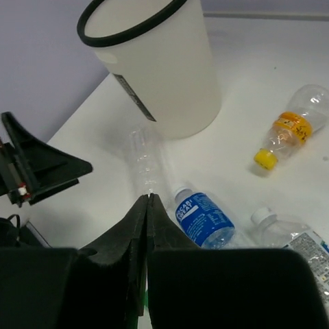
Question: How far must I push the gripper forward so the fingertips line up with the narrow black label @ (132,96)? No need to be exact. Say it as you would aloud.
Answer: Twelve inches

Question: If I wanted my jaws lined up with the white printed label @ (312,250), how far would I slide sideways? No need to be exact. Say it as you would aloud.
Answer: Right by seven inches

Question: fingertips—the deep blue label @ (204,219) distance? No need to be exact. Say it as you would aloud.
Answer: Nine inches

